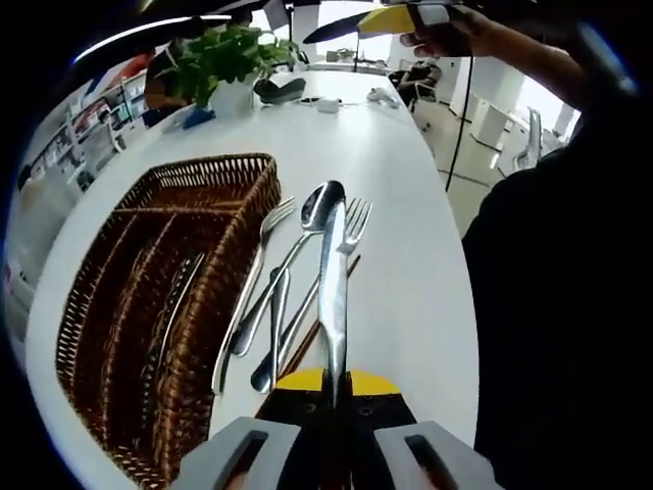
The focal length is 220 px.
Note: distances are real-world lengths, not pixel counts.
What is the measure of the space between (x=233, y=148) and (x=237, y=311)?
13.03 inches

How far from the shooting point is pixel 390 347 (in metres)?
0.162

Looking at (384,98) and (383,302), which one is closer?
(383,302)

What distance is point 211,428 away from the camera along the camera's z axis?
0.368 feet

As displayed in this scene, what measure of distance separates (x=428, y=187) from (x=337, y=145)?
17.1 centimetres

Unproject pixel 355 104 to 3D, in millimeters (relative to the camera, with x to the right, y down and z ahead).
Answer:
(51, -470, 507)

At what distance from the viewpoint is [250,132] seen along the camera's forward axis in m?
0.374

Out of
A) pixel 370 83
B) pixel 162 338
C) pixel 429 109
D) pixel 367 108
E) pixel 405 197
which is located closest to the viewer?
pixel 162 338

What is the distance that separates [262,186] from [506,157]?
9.119ft

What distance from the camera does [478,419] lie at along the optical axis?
0.429ft

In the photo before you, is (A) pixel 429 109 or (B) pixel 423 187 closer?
(B) pixel 423 187

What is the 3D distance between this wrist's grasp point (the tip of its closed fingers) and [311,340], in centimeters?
4.3

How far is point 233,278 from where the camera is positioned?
0.531ft

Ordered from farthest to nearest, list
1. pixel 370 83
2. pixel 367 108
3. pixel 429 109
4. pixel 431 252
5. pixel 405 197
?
pixel 429 109
pixel 370 83
pixel 367 108
pixel 405 197
pixel 431 252

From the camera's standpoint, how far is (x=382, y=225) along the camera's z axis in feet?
0.764

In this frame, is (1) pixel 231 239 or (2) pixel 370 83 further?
(2) pixel 370 83

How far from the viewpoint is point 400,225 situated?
0.771ft

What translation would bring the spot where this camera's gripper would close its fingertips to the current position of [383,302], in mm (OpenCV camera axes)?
(42, -17, 59)

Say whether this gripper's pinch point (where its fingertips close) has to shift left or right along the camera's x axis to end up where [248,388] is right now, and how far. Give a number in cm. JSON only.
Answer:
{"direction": "left", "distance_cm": 6.7}

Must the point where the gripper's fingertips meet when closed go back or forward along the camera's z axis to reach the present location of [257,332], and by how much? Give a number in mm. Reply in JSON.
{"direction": "forward", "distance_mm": 38}

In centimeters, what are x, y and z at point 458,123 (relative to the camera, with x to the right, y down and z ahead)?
(209.5, -245.3, 271.7)

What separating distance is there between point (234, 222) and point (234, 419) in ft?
0.518

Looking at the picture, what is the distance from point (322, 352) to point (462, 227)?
1.436 metres

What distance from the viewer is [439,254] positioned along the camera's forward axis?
0.215 metres

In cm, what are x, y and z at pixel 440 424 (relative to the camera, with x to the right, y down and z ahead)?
(8.3, 13.1, 12.5)

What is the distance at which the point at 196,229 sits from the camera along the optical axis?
0.187 m

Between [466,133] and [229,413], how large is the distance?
3743 mm
